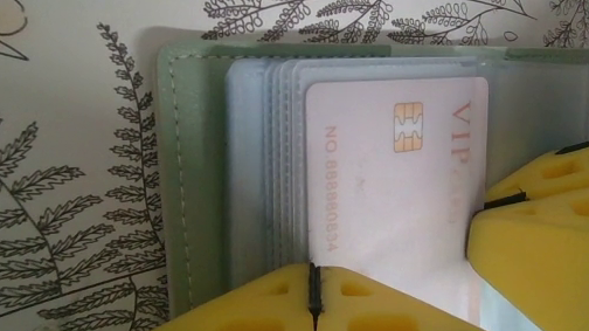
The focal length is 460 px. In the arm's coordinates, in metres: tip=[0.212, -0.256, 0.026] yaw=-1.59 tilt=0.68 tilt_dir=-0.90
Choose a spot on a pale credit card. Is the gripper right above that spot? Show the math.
Pale credit card: pixel (395, 180)
Going straight down, the gripper lands at: (282, 269)
Offset right in the image ≈ 0.023 m
Offset up in the image ≈ 0.020 m
Image right, in the arm's axes = (cos(yaw), sin(yaw)) = (cos(-1.59), sin(-1.59)) = (-0.019, -1.000)
Image up, in the arm's axes = (-sin(yaw), cos(yaw)) = (1.000, -0.019)
Move = offset right × image right + offset up × image up = 0.023 × (-0.019, -1.000) + 0.020 × (1.000, -0.019) = (0.020, -0.023) m
Target = tip + move = (0.212, -0.256) + (0.020, -0.023) = (0.232, -0.279) m
Length of the move = √(0.020² + (-0.023)²) = 0.030 m
Lined up (within 0.02 m)? 0.030 ≥ 0.02, so no
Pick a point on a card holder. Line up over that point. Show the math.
Card holder: pixel (179, 180)
Going straight down, the gripper lands at: (282, 269)
Offset right in the image ≈ -0.023 m
Offset up in the image ≈ 0.024 m
Image right, in the arm's axes = (cos(yaw), sin(yaw)) = (cos(-1.59), sin(-1.59)) = (-0.019, -1.000)
Image up, in the arm's axes = (-sin(yaw), cos(yaw)) = (1.000, -0.019)
Move = offset right × image right + offset up × image up = -0.023 × (-0.019, -1.000) + 0.024 × (1.000, -0.019) = (0.024, 0.023) m
Target = tip + move = (0.212, -0.256) + (0.024, 0.023) = (0.236, -0.233) m
Length of the move = √(0.024² + 0.023²) = 0.033 m
Already lined up (within 0.02 m)? 0.033 ≥ 0.02, so no
